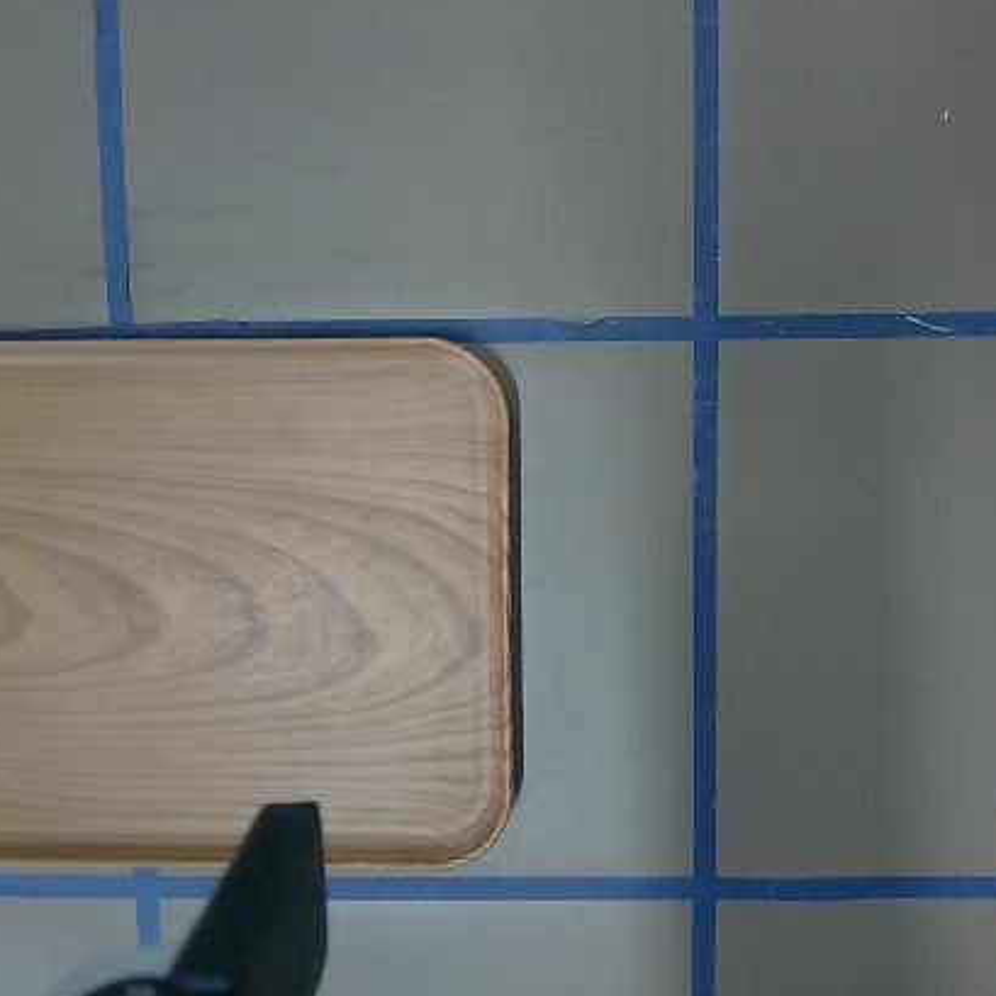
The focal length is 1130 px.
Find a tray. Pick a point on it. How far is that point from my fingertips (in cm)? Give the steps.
Where the fingertips would meet: at (659, 828), depth: about 16.0 cm
Tray: at (122, 595), depth: about 48.2 cm
Forward = object depth - fingertip depth = 48.2 - 16.0 = 32.2 cm
Right of the fingertips: about -20.4 cm
Down from the fingertips: about 1.6 cm
Distance = sqrt(forward^2 + right^2 + down^2) = sqrt(32.2^2 + (-20.4)^2 + 1.6^2) = 38.2 cm
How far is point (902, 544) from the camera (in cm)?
47.2
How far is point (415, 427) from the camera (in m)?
0.472
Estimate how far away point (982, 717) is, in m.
0.478
